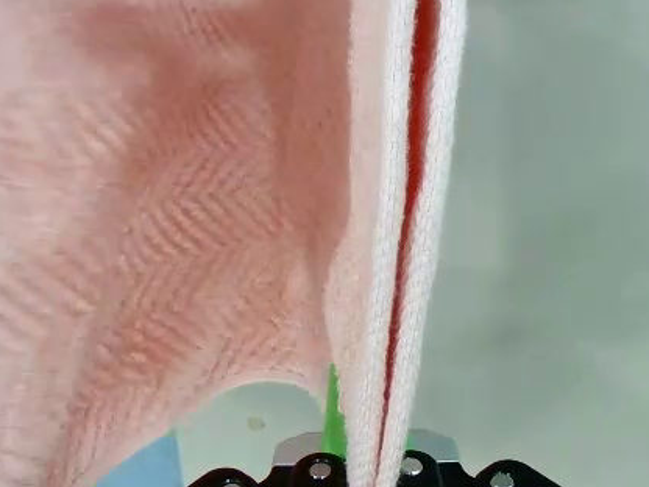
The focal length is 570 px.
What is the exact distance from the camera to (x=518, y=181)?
1.549 ft

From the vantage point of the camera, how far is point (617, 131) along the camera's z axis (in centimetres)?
44.0

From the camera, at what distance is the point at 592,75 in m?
0.436

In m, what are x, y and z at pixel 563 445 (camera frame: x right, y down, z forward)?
(0.238, 0.204, 0.508)

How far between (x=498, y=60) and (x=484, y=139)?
0.071 metres

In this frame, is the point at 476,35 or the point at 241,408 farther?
the point at 241,408

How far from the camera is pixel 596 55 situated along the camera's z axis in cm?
43.1

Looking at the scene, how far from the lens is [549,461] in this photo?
1.691 feet

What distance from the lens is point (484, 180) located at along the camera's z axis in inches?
18.89

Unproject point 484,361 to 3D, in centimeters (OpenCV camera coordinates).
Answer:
(15.0, 11.2, 51.3)

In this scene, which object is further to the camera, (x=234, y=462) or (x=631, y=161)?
(x=234, y=462)

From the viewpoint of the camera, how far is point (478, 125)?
471 mm

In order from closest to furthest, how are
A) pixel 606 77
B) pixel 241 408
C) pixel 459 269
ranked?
pixel 606 77 → pixel 459 269 → pixel 241 408

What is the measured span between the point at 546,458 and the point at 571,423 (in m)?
0.046

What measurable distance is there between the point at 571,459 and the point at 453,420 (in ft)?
0.436

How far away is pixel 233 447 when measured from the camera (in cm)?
60.8

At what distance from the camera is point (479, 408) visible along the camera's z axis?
0.523 meters

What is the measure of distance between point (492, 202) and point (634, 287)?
0.156 m

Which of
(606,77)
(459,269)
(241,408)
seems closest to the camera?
(606,77)

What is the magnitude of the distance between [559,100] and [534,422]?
30.7cm

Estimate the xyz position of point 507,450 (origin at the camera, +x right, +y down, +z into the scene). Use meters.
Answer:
(0.182, 0.210, 0.525)

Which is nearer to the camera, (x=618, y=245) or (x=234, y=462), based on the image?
(x=618, y=245)

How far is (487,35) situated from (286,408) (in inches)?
16.37
